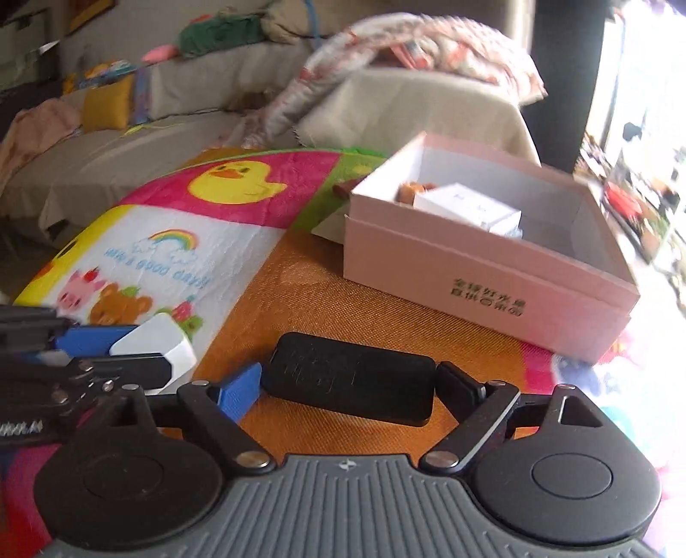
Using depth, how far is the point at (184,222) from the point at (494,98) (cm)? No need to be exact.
41 cm

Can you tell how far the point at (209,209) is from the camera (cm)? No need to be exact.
30 cm

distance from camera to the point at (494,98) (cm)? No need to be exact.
34 cm

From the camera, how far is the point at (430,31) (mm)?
337 mm

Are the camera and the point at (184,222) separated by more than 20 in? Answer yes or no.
No

